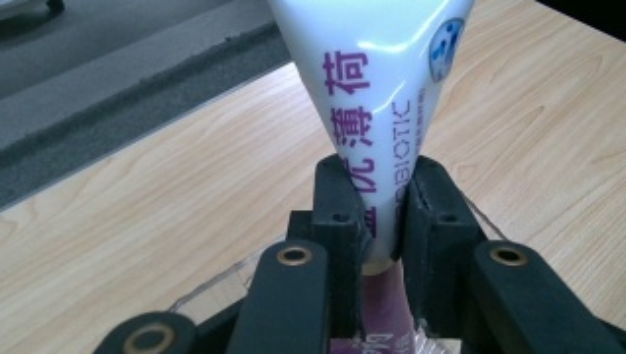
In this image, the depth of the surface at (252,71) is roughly 51.6 inches.
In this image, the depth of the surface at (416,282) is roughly 3.4 inches.
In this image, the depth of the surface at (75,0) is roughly 62.3 inches.
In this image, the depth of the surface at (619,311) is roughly 9.3 inches.
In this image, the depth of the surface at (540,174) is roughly 11.7 inches.
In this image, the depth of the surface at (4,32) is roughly 58.1 inches.
